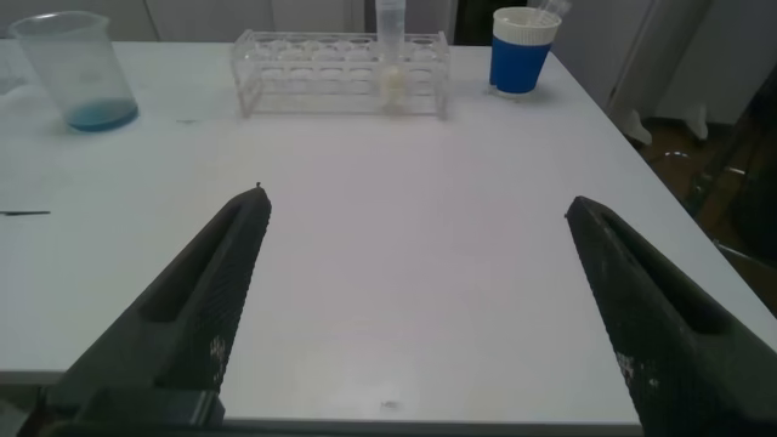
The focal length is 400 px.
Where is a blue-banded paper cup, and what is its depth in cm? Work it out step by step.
Pixel: (525, 26)
Edges: (491, 50), (546, 54)
Size in pixels = sqrt((546 - 491)^2 + (54 - 50)^2) = 55 px
Real size ≈ 6.3 cm
Depth = focal length * real size / size in pixels = 400 * 6.3 / 55 = 45.8 cm
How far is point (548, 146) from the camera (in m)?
0.42
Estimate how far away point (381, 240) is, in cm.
31.2
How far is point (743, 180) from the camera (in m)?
1.30
